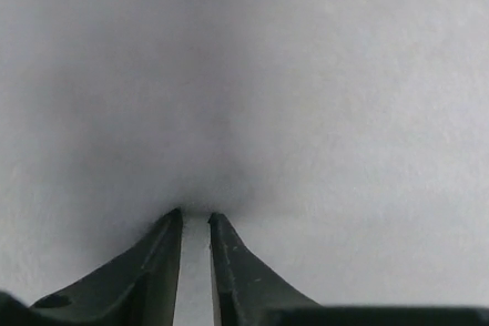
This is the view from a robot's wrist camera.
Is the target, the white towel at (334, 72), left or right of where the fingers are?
right
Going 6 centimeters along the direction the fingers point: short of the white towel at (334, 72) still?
no
